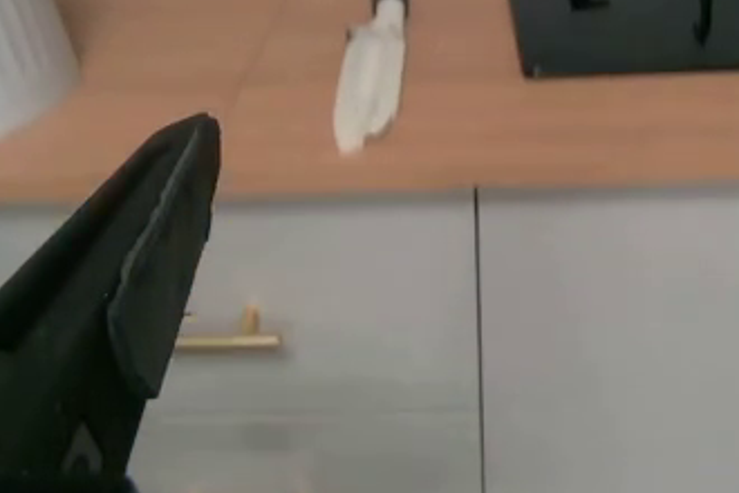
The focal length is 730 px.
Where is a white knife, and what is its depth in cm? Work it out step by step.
Position in the image: (370, 77)
Opposite edges: (346, 57), (402, 65)
Size in pixels = sqrt((402 - 346)**2 + (65 - 57)**2) = 57 px
Real size ~ 3.5 cm
Distance from the camera = focal length * real size / size in pixels = 730 * 3.5 / 57 = 44.8 cm
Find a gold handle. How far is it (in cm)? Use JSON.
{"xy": [251, 341], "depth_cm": 52.3}
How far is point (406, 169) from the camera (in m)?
0.414
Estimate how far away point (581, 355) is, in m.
0.563
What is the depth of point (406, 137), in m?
0.419
